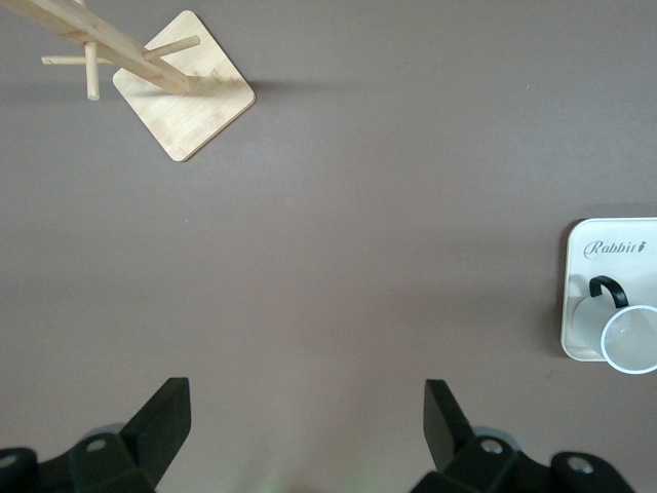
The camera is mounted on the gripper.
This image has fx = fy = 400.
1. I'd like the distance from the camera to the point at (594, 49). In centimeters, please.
I'd estimate 55.3 cm.
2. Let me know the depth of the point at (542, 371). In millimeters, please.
Somewhere near 627 mm.
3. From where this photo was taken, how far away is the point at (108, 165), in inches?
Somewhere near 24.5 in.
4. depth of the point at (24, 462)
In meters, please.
I'd estimate 0.097 m.
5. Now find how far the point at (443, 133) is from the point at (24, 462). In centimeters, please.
My estimate is 58.7 cm.
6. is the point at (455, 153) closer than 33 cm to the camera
No.
